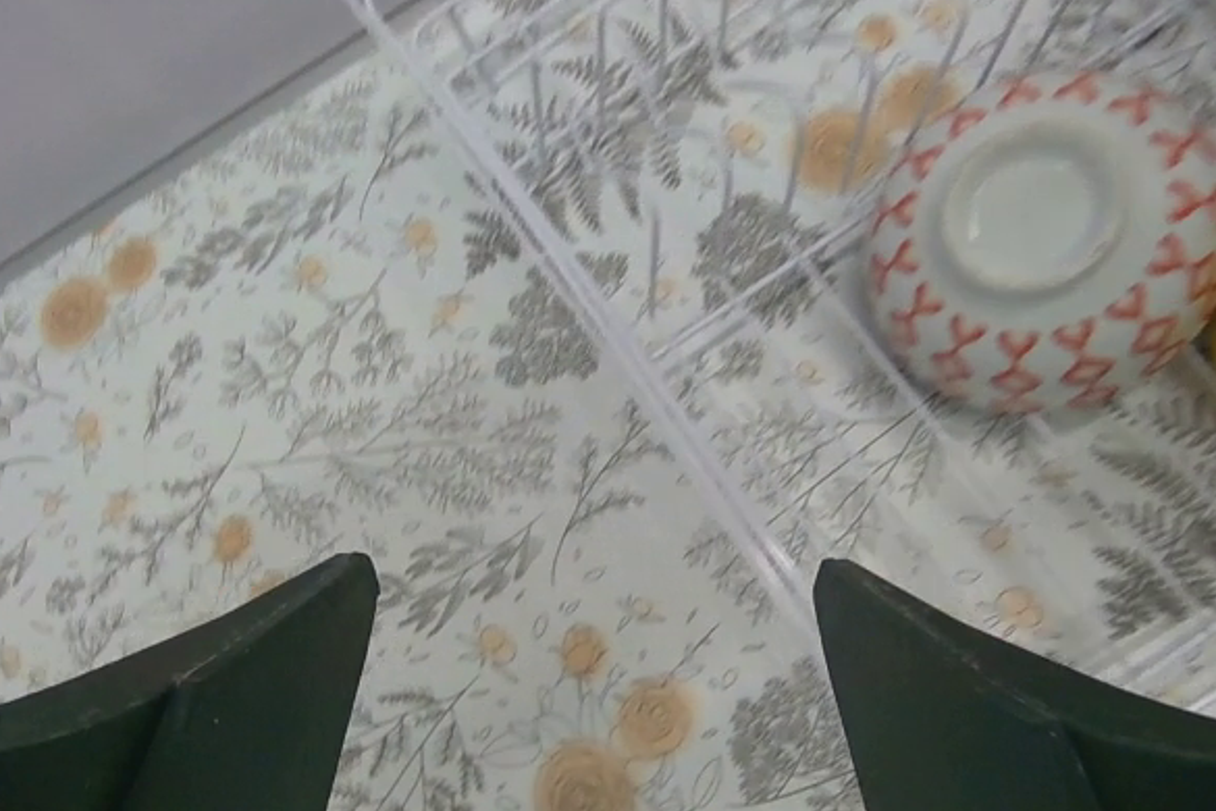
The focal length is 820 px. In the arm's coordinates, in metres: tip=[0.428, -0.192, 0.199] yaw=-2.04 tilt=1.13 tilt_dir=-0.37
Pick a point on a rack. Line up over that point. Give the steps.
Rack: pixel (628, 111)
Spot straight below the gripper: (686, 631)
Offset right in the picture ≈ -0.022 m
Offset up in the picture ≈ 0.236 m
Picture right, in the arm's axes = (cos(yaw), sin(yaw)) = (cos(-2.04), sin(-2.04)) = (-0.452, -0.892)
Picture up, in the arm's axes = (-sin(yaw), cos(yaw)) = (0.892, -0.452)
Move = offset right × picture right + offset up × picture up = -0.022 × (-0.452, -0.892) + 0.236 × (0.892, -0.452) = (0.220, -0.087) m
Goal = tip + move = (0.428, -0.192) + (0.220, -0.087) = (0.648, -0.279) m
Distance to move = √(0.220² + (-0.087)²) = 0.237 m
Lined up before the move (within 0.02 m)? 0.237 ≥ 0.02, so no
